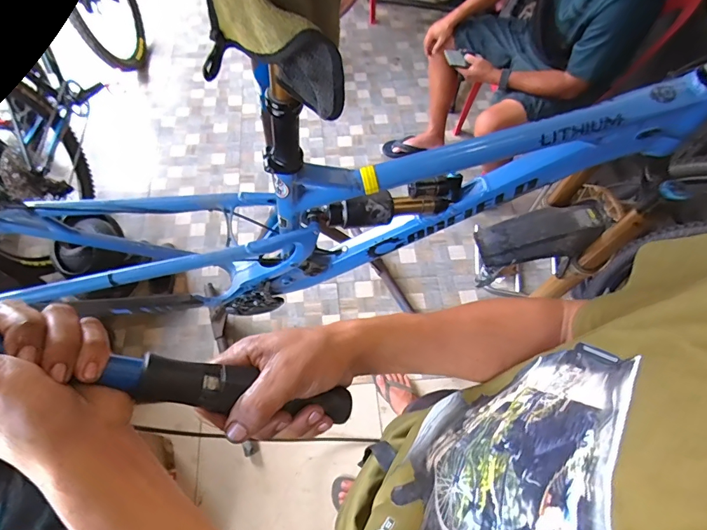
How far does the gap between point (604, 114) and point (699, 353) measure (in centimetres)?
43.3

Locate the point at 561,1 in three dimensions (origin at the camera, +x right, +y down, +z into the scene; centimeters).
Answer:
(60.0, -76.8, 124.1)

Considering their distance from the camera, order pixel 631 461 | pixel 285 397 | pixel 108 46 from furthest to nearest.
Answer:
pixel 108 46 > pixel 285 397 > pixel 631 461

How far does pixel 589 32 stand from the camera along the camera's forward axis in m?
1.164

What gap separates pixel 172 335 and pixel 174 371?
137.8 cm

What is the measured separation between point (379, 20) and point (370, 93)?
572 millimetres

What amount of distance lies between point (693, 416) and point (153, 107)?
2.325 metres

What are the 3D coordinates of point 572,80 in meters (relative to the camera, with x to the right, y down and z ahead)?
(0.659, -0.561, 1.291)

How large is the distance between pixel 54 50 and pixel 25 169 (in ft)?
1.865

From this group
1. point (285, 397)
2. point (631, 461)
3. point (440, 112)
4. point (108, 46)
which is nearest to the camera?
point (631, 461)

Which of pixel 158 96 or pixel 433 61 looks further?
pixel 158 96

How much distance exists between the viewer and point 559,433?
242 mm

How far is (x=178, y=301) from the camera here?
0.705 metres

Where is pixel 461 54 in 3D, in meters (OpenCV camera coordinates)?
(0.342, -0.678, 1.350)

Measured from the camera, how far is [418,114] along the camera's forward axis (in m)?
2.008

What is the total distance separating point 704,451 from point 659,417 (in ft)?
0.079

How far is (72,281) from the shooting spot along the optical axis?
0.536 metres

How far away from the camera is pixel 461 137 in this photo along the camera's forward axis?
2.011 meters

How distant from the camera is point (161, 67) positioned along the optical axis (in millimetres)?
2107

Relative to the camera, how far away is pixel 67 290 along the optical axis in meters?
0.532

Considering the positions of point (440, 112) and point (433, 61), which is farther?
point (440, 112)

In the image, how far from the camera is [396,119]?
2080 millimetres

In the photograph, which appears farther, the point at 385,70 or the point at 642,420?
the point at 385,70
